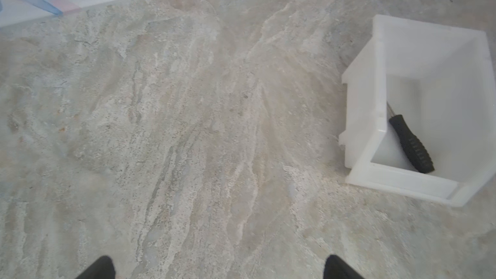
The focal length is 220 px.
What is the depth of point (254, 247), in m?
0.248
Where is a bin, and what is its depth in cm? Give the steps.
Pixel: (364, 105)
Edges: (413, 197), (441, 25)
Size in pixels = sqrt((441 - 413)**2 + (197 - 25)**2) = 174 px
True size ~ 18.2 cm
Depth = focal length * true size / size in pixels = 220 * 18.2 / 174 = 23.0 cm
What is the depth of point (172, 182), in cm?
27.1
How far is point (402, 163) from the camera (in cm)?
26.8
